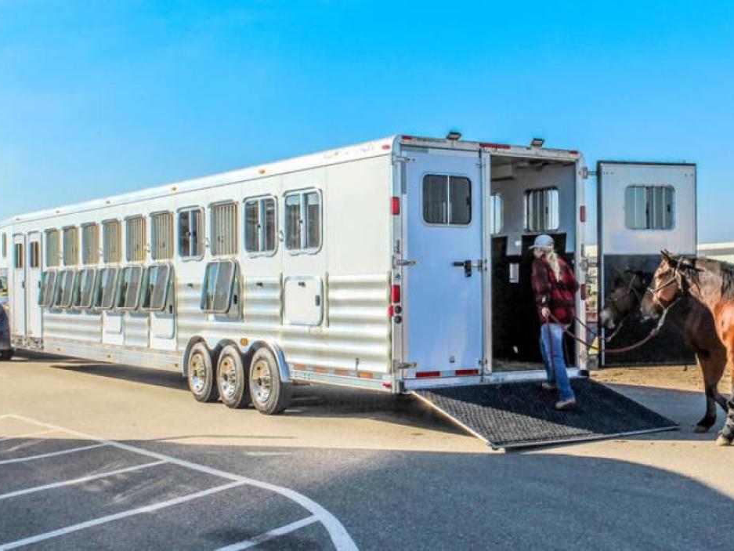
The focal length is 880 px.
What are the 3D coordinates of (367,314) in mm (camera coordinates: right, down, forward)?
(10, 407, 9133)

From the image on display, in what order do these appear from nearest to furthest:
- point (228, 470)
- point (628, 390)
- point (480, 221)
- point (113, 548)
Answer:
point (113, 548), point (228, 470), point (480, 221), point (628, 390)

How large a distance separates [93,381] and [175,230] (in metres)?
4.02

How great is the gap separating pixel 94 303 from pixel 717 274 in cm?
994

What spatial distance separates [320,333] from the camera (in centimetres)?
979

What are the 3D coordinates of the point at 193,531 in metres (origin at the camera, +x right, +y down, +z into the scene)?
(-1.13, 1.67, 5.79)

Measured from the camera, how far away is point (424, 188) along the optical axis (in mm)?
8983

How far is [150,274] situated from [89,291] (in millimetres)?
2134

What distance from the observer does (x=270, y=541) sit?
18.0 ft

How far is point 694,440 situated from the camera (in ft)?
28.3

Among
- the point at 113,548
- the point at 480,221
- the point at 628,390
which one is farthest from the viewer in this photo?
the point at 628,390

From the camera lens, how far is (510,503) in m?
6.30

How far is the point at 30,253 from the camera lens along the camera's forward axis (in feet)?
56.2

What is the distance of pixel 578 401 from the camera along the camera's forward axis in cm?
941

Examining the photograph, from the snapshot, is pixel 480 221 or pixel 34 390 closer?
pixel 480 221

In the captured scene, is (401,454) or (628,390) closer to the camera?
(401,454)

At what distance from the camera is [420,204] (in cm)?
896

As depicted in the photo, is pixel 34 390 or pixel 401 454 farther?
pixel 34 390

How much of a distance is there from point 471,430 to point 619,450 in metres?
1.42

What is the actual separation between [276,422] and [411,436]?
180 cm

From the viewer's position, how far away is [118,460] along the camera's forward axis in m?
8.19

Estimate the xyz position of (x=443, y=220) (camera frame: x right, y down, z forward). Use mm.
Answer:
(799, -571, 9099)

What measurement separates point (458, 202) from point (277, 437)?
310 centimetres
